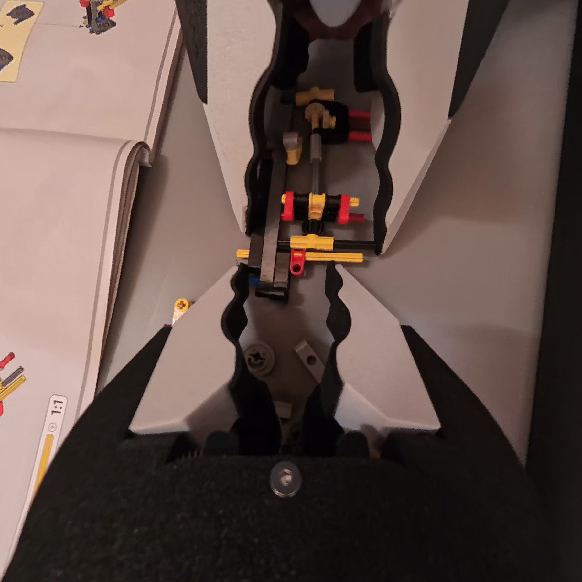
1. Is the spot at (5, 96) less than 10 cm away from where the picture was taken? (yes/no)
no
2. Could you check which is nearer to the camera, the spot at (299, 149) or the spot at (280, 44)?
spot at (280, 44)
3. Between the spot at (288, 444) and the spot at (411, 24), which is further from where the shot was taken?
spot at (288, 444)
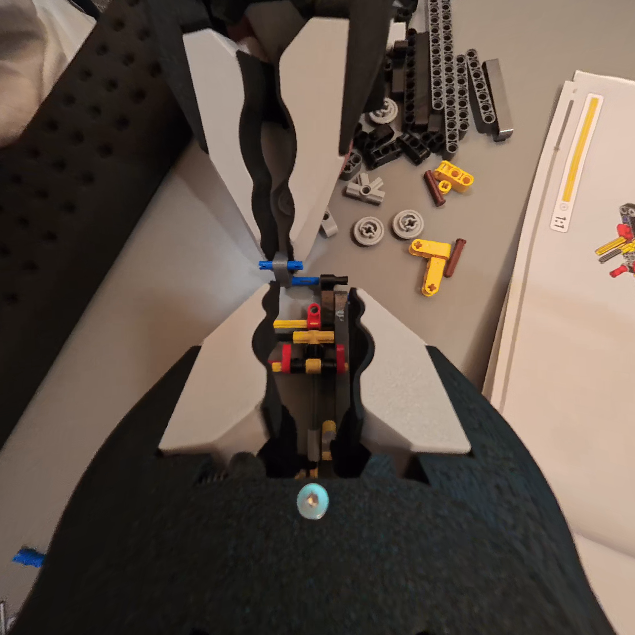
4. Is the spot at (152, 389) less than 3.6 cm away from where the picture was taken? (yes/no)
no
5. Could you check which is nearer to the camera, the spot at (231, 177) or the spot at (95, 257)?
spot at (231, 177)
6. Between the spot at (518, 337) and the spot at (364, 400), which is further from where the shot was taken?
spot at (518, 337)
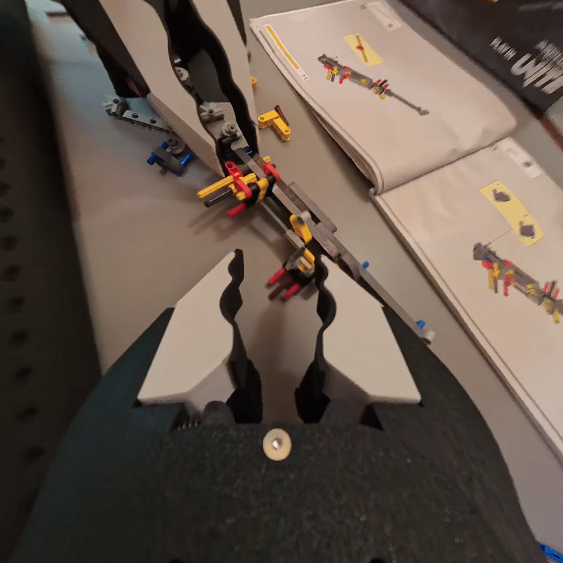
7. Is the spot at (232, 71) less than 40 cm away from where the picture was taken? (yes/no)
yes
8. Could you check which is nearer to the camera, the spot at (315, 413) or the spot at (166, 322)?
spot at (166, 322)
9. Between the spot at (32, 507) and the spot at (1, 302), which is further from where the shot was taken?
spot at (1, 302)
